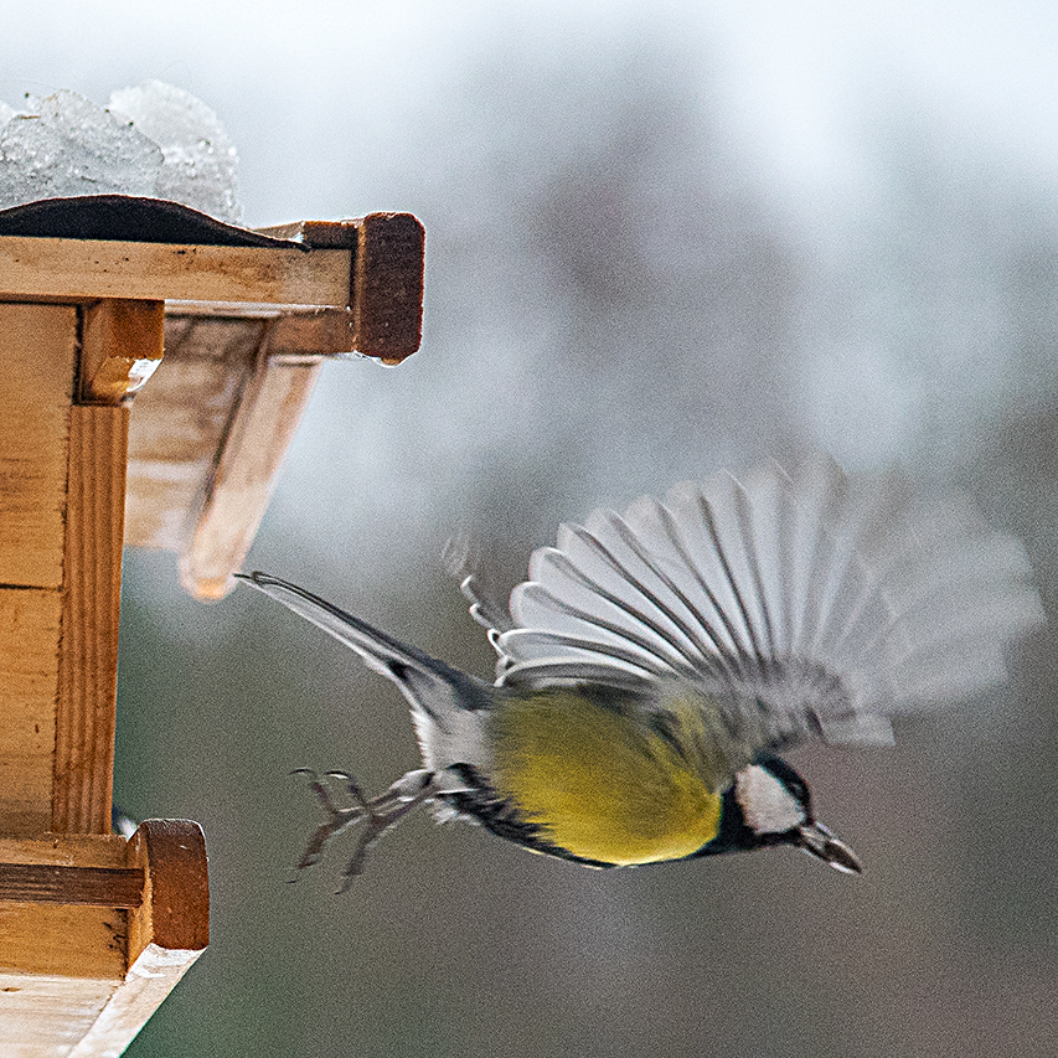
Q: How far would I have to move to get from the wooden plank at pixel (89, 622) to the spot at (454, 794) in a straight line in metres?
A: Approximately 0.136 m
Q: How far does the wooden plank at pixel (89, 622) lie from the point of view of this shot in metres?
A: Approximately 0.490 m
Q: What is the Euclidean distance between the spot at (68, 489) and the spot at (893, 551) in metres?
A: Approximately 0.184 m
